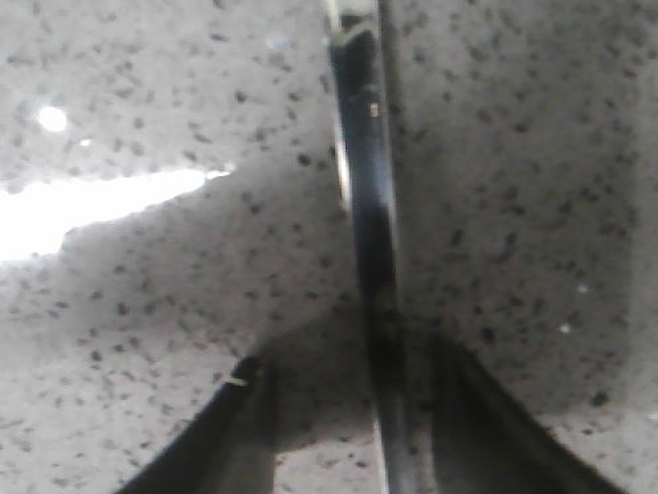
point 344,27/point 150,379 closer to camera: Point 344,27
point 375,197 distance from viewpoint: 113 mm
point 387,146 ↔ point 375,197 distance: 9 mm
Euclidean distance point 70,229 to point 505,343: 81 mm
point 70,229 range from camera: 114 mm
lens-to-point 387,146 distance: 109 mm
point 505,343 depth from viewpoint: 124 mm
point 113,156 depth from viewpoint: 110 mm
